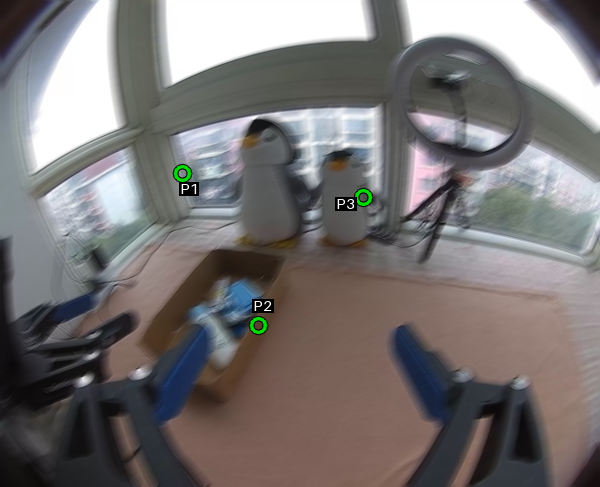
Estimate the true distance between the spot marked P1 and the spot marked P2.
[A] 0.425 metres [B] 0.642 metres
[B]
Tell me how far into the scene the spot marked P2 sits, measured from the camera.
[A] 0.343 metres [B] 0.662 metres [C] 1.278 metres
[A]
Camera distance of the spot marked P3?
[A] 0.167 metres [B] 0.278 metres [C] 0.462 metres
[C]
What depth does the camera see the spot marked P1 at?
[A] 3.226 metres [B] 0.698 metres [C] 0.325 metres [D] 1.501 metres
[B]
